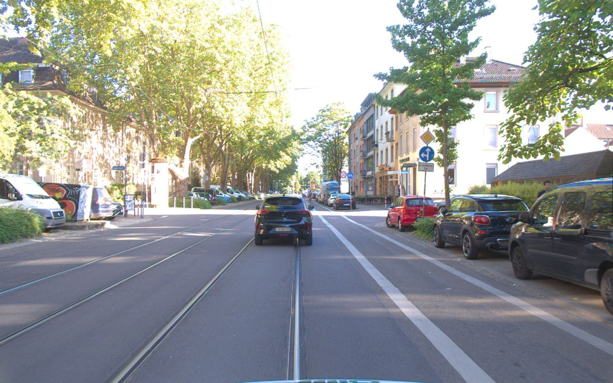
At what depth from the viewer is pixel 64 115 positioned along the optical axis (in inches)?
1684

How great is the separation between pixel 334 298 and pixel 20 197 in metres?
15.7

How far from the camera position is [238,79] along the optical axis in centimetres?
4250

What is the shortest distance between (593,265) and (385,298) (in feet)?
10.1

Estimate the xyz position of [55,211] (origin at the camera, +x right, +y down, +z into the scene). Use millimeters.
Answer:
(-9837, 850, 19809)

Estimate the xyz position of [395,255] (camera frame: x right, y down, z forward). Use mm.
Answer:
(2170, 1661, 13312)

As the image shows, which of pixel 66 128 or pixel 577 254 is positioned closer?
pixel 577 254

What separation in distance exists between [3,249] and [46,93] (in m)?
36.8

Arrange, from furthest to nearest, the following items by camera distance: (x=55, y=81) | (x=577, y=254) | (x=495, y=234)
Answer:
(x=55, y=81) → (x=495, y=234) → (x=577, y=254)

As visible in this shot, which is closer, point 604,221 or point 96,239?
point 604,221

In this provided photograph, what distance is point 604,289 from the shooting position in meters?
7.31

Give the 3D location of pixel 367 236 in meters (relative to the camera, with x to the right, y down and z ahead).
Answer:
(2.10, 1.72, 19.25)

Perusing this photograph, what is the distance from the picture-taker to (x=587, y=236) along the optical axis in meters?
7.64

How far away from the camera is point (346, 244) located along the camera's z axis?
1581 centimetres

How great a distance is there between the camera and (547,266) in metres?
8.94

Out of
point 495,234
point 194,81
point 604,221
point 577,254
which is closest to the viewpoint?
point 604,221

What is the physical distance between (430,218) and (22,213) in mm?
14954

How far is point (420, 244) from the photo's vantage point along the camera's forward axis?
55.4 feet

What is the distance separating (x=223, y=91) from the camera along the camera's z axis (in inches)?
1811

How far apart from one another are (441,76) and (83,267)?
530 inches

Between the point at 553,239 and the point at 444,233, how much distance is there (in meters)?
6.26

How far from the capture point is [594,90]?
18218 millimetres

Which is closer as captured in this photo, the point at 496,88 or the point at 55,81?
the point at 496,88
